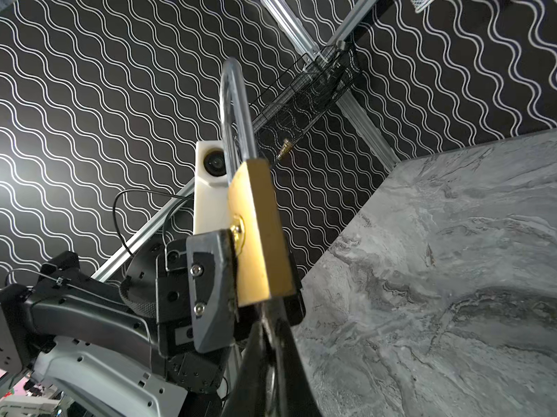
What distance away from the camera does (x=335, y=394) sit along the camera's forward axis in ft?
1.19

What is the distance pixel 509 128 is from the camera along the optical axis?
0.51m

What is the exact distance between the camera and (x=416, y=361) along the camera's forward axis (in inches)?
12.51

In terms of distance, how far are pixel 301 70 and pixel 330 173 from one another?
31.2 centimetres

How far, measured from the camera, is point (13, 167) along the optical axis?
0.51m

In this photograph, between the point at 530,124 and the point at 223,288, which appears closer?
the point at 223,288

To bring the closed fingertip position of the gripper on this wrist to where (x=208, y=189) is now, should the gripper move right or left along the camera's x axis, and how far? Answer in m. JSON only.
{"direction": "left", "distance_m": 0.050}

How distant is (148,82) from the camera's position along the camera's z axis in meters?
0.59

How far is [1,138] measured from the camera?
500 millimetres

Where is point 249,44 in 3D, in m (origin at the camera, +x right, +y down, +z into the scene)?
(-0.085, -0.451, 0.670)

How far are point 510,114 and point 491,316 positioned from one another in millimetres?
419

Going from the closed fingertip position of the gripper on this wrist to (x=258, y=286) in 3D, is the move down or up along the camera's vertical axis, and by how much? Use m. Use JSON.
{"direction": "up", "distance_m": 0.024}

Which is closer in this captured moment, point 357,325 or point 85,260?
point 357,325

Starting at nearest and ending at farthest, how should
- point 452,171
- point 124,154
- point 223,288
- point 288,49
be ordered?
1. point 223,288
2. point 452,171
3. point 124,154
4. point 288,49

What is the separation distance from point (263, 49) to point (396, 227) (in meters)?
0.59

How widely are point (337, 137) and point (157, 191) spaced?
566mm

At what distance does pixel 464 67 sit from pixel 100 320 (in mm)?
735

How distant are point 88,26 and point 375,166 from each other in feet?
2.91

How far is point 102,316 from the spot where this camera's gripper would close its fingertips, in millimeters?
239

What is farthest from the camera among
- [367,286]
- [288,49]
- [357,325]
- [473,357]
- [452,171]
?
[288,49]

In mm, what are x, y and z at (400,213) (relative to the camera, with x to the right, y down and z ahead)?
(288, 11, 563)

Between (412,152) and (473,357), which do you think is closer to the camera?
(473,357)

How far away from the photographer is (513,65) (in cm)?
43.7

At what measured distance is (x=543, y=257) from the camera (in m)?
0.30

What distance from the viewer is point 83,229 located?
55.7cm

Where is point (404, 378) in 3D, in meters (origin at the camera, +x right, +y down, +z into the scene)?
(0.162, 0.206, 0.314)

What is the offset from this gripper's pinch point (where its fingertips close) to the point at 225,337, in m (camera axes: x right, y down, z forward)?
(-0.025, 0.018, 0.034)
